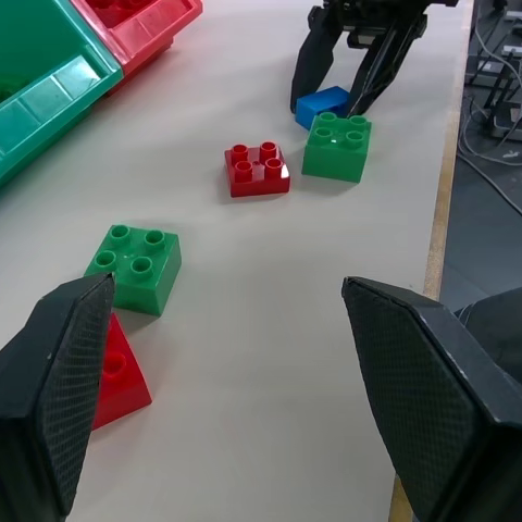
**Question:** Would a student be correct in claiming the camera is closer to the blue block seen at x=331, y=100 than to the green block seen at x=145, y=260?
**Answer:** no

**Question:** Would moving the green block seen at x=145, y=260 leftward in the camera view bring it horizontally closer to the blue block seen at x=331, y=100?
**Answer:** no

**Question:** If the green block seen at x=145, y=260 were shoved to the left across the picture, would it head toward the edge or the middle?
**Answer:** the edge

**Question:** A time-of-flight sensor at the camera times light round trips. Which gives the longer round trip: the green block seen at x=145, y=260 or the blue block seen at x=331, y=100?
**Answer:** the blue block

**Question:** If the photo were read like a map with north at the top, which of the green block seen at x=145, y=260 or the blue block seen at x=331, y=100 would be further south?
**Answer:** the green block

